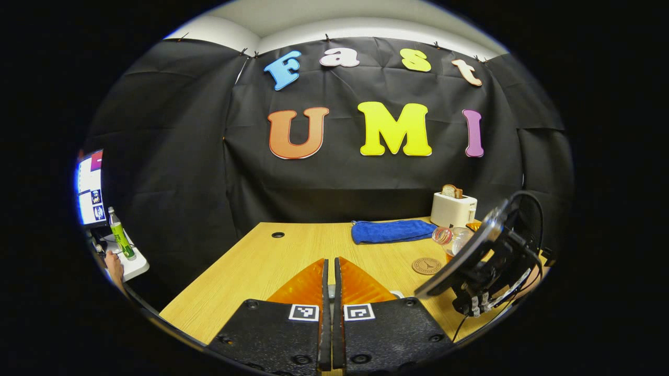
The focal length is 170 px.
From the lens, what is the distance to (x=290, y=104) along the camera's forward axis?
0.738m

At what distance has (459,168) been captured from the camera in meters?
0.644

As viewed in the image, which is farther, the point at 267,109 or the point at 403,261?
the point at 267,109

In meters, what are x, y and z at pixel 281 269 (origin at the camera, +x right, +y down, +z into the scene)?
(-0.135, 0.234, 0.384)

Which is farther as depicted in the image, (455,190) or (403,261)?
(455,190)

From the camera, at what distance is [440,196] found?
0.601 metres

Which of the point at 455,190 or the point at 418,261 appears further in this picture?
the point at 455,190

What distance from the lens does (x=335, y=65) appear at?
68.6 centimetres

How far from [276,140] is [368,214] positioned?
0.582 m

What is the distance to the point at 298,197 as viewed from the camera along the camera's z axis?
29.35 inches

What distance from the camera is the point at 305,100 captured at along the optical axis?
733 mm

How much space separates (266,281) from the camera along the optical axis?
0.320 meters

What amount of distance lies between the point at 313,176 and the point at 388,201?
35.4cm

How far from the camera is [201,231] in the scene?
1.882ft

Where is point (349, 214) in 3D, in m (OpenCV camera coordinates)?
(0.077, 0.120, 0.743)

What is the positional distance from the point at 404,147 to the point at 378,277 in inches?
23.94

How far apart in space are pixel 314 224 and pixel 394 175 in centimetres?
43.3
